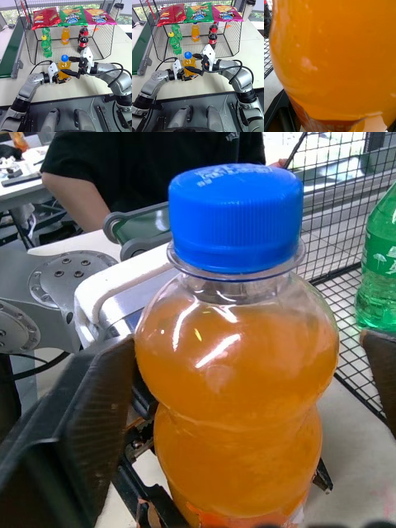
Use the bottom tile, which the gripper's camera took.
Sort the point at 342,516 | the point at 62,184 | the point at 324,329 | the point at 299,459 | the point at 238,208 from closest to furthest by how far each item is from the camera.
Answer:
1. the point at 238,208
2. the point at 324,329
3. the point at 299,459
4. the point at 342,516
5. the point at 62,184

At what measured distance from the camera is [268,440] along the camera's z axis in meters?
0.096

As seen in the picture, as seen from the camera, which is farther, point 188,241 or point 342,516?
point 342,516

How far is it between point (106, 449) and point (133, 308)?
0.063 meters

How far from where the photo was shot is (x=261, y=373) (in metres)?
0.079

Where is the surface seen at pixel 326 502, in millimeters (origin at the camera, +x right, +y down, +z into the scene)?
(77, 104, 190)

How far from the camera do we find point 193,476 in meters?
0.111

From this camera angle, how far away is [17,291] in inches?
8.06

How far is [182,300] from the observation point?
0.086 metres

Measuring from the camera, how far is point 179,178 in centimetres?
7.1

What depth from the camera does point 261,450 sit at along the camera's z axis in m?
0.098

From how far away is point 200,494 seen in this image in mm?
112

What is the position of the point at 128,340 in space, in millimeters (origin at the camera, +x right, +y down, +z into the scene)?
(-20, 3, 96)

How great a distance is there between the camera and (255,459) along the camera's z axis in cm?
10.0

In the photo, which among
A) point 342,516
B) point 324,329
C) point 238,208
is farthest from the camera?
point 342,516

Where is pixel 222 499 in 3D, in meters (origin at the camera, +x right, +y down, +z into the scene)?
(0.008, 0.058, 0.111)

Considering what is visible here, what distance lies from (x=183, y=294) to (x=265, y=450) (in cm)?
5.4

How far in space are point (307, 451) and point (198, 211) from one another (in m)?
0.093

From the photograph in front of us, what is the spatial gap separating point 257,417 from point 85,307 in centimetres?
8.1

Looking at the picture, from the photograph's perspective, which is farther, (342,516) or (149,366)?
(342,516)

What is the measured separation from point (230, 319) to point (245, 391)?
0.72 inches

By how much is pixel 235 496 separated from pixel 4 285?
0.185 meters

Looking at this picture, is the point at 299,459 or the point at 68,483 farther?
the point at 299,459
